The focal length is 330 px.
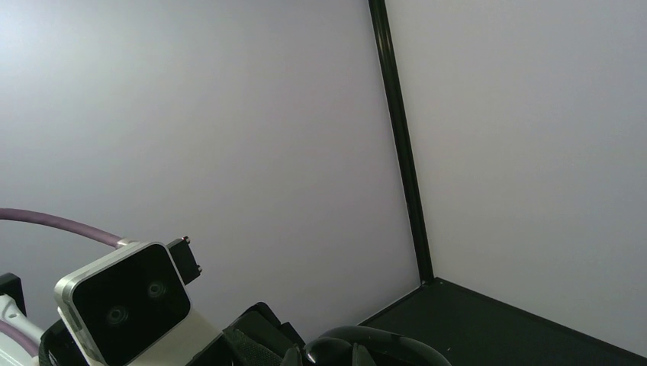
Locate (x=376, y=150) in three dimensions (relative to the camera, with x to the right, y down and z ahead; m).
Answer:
(0.150, -0.089, 0.876)

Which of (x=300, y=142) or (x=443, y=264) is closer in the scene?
(x=300, y=142)

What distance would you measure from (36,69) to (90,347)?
0.594m

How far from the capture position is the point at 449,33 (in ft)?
2.228

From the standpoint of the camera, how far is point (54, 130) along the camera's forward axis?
548 mm

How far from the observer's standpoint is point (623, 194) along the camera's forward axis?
1.684 ft

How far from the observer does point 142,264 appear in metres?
0.153

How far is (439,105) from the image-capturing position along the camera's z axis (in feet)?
2.491

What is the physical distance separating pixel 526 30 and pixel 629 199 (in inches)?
12.52

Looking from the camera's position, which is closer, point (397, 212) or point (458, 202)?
point (458, 202)

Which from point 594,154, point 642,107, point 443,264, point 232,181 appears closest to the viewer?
point 642,107

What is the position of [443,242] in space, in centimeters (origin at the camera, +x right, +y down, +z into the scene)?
(33.4, 15.8, 88.7)

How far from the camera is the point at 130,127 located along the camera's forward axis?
1.969 feet

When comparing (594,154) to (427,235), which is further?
(427,235)

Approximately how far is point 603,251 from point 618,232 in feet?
0.150

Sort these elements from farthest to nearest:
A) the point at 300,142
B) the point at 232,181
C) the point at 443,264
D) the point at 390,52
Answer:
the point at 443,264 → the point at 390,52 → the point at 300,142 → the point at 232,181

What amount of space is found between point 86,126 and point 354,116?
564 mm

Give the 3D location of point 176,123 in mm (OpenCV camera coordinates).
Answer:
(-277, -118, 637)

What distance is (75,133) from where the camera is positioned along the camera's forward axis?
0.562 meters

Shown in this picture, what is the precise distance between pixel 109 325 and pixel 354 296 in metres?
0.786

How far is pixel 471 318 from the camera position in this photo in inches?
28.69

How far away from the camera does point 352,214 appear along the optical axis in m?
0.850

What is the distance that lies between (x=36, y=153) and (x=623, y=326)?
1.040 m
